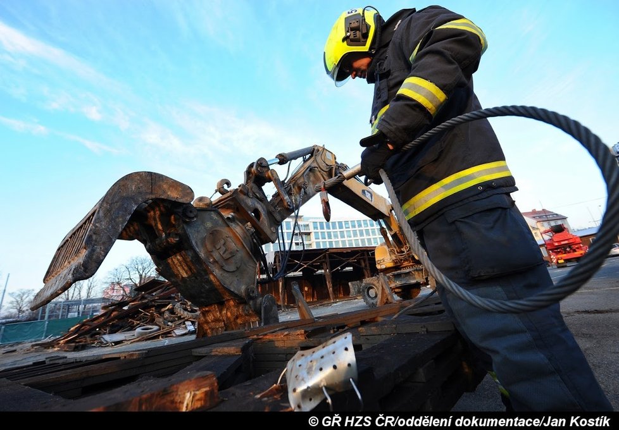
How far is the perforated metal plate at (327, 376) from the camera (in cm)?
87.1
